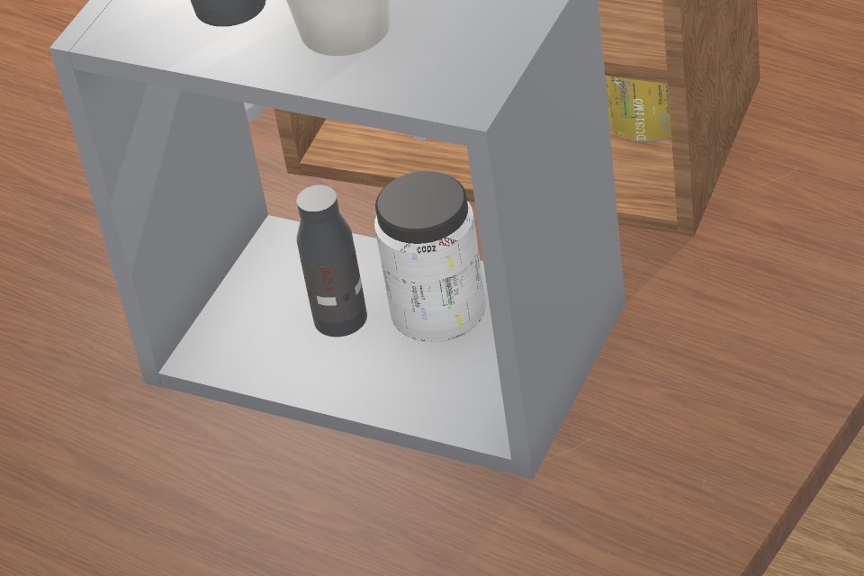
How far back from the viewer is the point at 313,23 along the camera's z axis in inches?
63.19

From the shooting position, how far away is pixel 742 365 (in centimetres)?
182.9

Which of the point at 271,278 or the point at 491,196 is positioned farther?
the point at 271,278

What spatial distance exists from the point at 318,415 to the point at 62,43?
1.146 ft

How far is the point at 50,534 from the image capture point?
1.788 meters

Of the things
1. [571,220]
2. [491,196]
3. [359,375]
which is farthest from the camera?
[359,375]

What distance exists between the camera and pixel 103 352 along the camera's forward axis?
75.70 inches

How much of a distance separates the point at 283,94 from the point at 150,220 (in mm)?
253

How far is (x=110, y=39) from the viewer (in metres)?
1.668

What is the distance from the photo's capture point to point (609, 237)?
1.822 m

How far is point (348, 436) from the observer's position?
1825 mm

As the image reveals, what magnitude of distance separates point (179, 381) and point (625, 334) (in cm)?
34.4

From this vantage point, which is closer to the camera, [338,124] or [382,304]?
[382,304]

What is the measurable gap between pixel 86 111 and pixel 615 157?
49.3 cm

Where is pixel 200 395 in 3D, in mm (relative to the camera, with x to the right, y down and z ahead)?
(-178, 83, 1873)

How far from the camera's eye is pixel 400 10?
65.07 inches

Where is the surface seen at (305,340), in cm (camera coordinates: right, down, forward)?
(-9.8, 4.1, 188.3)
